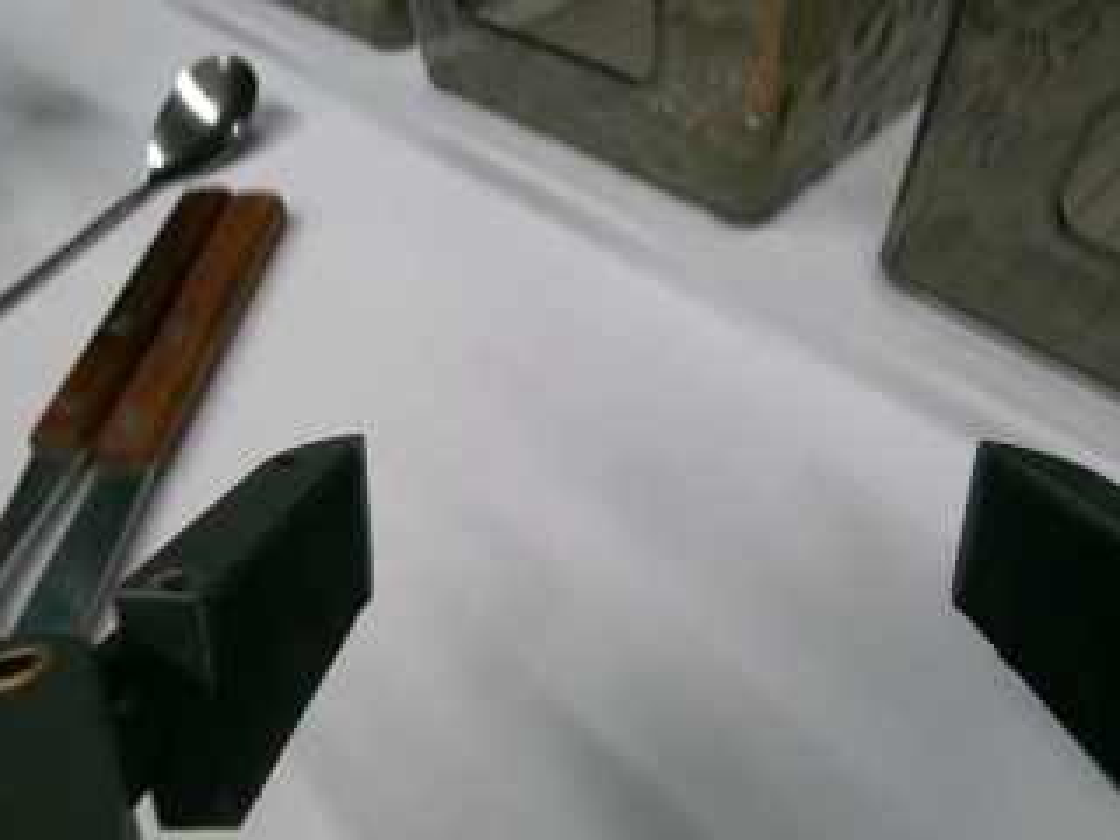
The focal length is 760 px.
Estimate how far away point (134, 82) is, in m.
0.302
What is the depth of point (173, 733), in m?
0.063
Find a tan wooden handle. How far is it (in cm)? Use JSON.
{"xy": [141, 428], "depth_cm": 17.0}
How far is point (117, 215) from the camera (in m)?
0.241
